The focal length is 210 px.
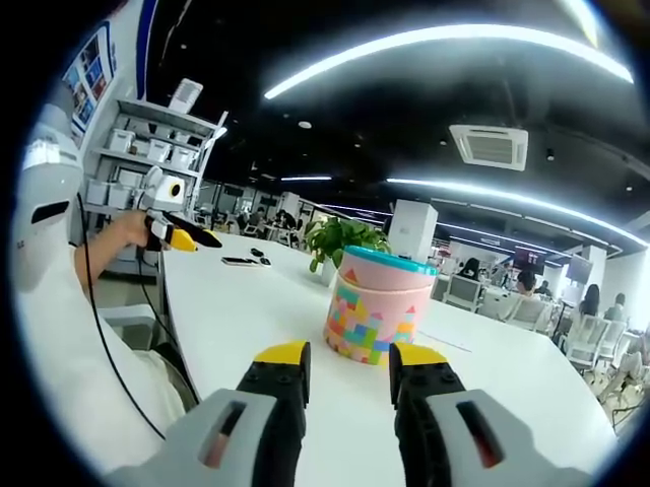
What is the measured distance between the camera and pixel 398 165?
12.633ft

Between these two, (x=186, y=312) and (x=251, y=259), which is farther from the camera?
(x=251, y=259)

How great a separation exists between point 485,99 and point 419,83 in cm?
74.5

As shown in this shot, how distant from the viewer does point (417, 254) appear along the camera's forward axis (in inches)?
194.03

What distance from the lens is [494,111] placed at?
59.91 inches

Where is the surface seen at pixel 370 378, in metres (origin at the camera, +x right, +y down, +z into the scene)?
(0.049, 0.222, 0.308)

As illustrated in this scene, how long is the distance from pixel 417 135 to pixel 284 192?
4.001 m

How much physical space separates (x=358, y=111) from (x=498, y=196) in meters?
3.300

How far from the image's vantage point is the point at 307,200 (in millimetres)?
5610

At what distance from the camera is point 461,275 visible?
247.3cm

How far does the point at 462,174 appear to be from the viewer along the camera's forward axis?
321.0cm

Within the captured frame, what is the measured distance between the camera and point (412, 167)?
3725mm

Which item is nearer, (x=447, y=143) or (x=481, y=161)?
(x=481, y=161)

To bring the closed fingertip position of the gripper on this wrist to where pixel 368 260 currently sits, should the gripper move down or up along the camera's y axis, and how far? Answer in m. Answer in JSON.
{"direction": "up", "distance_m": 0.033}

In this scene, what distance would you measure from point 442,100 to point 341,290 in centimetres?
250.1

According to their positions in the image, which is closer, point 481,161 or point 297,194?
point 481,161

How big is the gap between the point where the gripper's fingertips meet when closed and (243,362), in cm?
23.9

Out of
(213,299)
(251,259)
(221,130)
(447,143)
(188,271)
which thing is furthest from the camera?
(221,130)

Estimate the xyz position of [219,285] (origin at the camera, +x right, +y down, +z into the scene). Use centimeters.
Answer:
(-35.0, 11.1, 53.9)

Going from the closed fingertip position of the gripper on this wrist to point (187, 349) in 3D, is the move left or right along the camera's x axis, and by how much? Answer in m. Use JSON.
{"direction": "left", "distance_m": 0.243}

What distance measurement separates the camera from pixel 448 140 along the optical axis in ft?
8.144

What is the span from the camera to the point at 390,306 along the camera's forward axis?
1.144 ft

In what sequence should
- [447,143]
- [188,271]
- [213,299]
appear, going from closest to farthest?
[213,299] → [188,271] → [447,143]

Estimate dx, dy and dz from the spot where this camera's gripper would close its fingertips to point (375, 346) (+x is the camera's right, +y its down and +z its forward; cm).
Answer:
(5.1, 12.5, 22.6)

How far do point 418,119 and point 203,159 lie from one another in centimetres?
263.8

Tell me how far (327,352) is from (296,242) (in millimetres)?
5715

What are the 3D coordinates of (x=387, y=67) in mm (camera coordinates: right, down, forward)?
(482, -1863, 1581)
